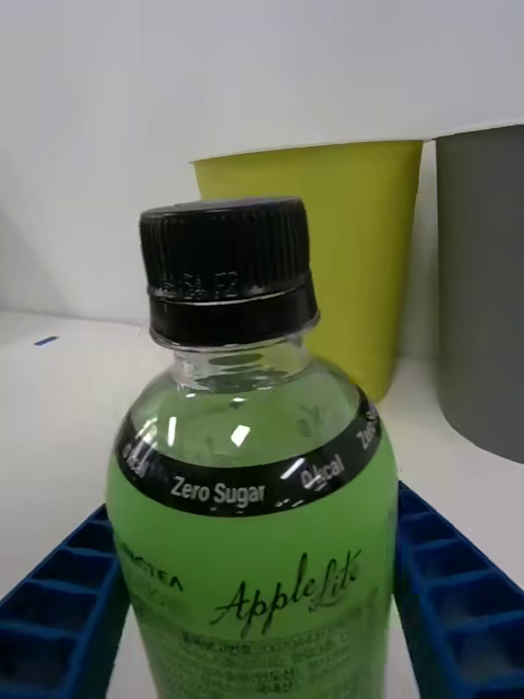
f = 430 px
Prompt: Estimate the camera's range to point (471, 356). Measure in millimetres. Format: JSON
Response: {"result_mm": 314}

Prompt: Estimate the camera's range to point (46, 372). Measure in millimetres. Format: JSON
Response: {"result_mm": 544}

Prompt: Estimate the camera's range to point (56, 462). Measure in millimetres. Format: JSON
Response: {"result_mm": 362}

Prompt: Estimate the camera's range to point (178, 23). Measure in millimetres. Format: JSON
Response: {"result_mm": 479}

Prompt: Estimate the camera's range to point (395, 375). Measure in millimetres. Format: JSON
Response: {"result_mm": 461}

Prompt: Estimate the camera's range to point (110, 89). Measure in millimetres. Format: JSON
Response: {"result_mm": 550}

